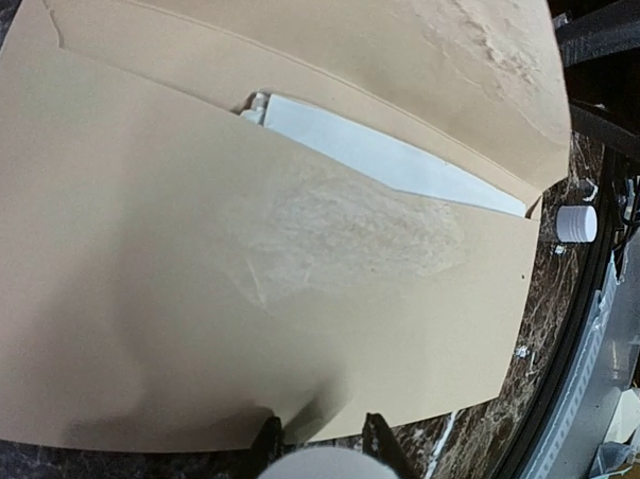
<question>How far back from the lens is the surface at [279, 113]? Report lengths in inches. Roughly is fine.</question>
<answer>That's 4 inches.</answer>
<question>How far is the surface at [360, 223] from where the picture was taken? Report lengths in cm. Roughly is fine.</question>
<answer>About 11 centimetres from the camera.</answer>
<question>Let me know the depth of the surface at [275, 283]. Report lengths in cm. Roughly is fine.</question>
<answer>9 centimetres or so.</answer>
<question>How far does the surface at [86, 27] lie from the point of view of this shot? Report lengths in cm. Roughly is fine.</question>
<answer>6 centimetres from the camera.</answer>
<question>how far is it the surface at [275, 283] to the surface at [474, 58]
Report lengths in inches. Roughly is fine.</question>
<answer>They're about 3 inches apart.</answer>
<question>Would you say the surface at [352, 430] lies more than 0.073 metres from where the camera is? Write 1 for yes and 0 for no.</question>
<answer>1</answer>
